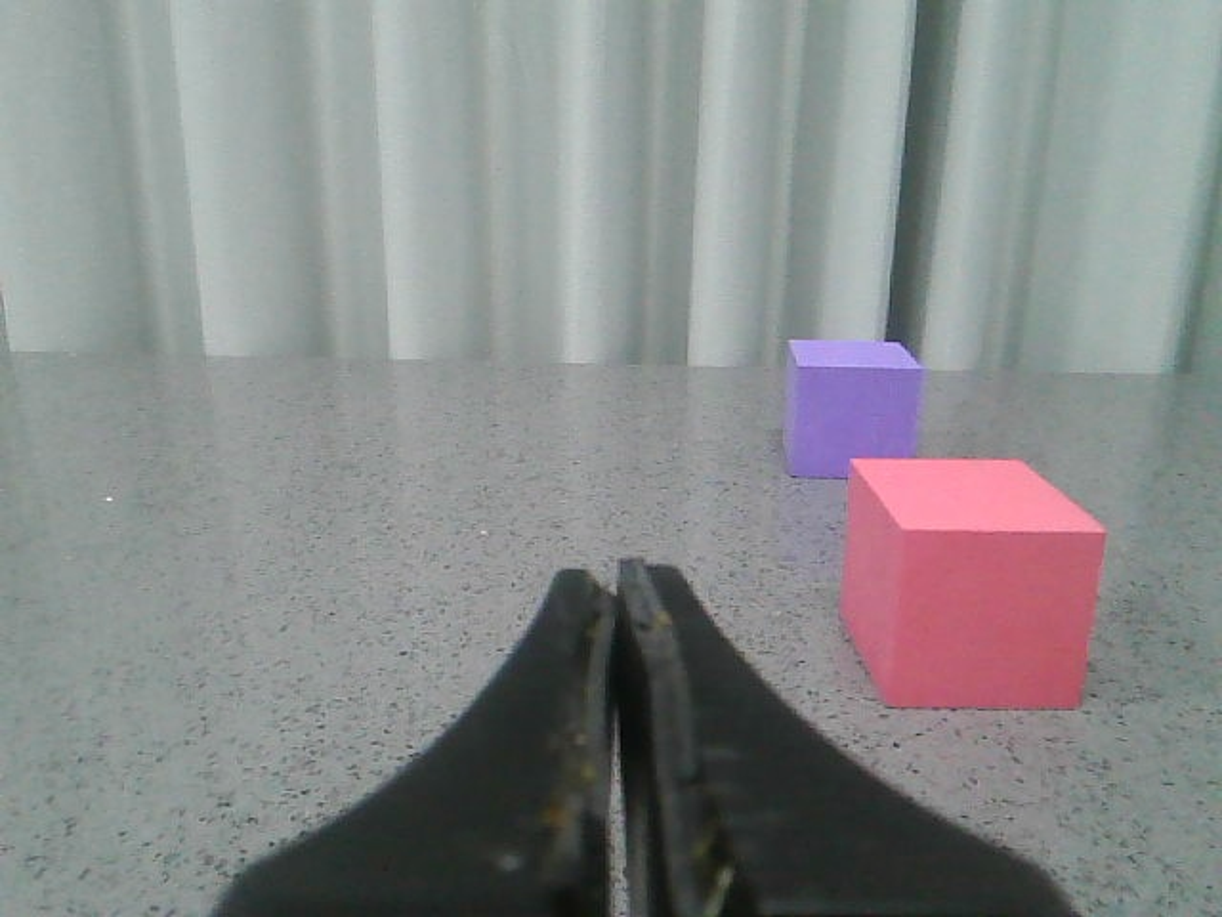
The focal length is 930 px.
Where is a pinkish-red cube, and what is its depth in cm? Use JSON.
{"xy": [974, 562], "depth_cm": 27.8}
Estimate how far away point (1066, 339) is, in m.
0.72
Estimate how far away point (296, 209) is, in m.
0.72
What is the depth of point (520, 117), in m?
0.69
